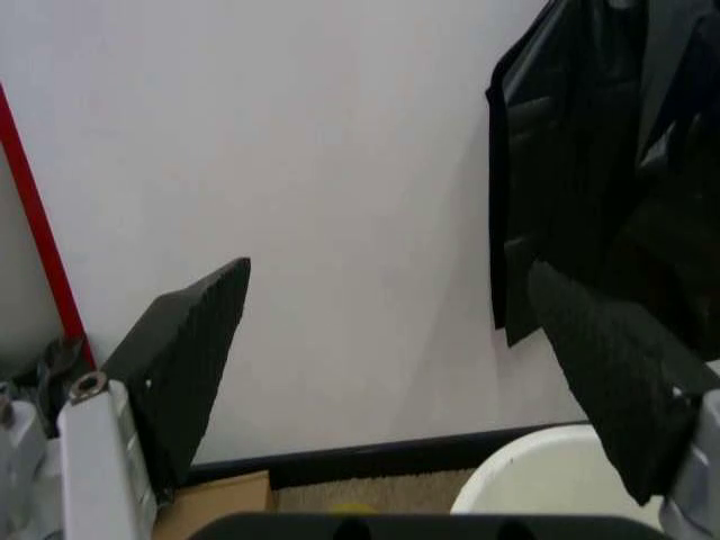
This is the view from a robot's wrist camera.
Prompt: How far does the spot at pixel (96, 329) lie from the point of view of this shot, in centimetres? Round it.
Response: 56 centimetres

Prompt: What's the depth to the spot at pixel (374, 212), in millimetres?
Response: 511 millimetres

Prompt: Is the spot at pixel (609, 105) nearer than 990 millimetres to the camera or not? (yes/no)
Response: yes

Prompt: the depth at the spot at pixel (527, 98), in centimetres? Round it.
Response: 42 centimetres

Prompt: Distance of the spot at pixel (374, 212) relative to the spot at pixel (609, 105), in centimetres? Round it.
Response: 30 centimetres

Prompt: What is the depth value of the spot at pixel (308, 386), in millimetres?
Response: 591 millimetres

